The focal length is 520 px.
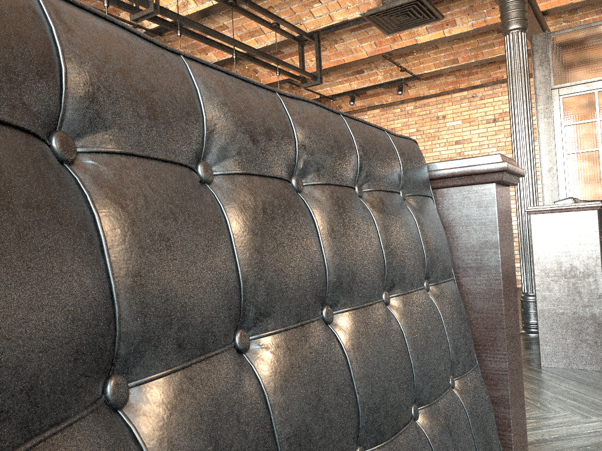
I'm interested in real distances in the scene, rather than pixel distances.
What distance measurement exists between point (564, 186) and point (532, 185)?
0.83m

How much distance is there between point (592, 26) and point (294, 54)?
12.3ft

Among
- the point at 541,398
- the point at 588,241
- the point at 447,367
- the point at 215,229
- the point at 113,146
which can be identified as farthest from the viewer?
the point at 588,241

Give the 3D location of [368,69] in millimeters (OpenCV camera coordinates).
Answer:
(1067, -2475, 8267)

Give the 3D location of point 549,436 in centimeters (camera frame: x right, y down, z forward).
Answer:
(119, 101, 249)

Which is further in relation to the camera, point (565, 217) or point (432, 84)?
point (432, 84)

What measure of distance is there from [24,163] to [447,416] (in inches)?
29.2

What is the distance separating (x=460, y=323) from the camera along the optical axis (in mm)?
988

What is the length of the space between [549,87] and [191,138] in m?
5.90

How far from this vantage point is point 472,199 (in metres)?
1.10

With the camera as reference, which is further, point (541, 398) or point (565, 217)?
point (565, 217)

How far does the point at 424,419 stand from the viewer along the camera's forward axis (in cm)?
79

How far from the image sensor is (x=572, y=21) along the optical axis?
6736 mm

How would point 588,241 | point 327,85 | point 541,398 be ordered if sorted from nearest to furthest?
1. point 541,398
2. point 588,241
3. point 327,85

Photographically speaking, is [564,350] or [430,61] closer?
[564,350]

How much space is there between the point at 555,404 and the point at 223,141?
3.02m

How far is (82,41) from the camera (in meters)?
0.40

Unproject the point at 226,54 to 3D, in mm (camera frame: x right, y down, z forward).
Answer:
(-992, -2267, 6898)

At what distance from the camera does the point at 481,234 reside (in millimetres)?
1086

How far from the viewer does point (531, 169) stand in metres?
4.89

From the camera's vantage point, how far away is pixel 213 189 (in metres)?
0.53

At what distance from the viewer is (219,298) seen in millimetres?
469

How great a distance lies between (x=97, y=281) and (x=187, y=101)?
234 millimetres
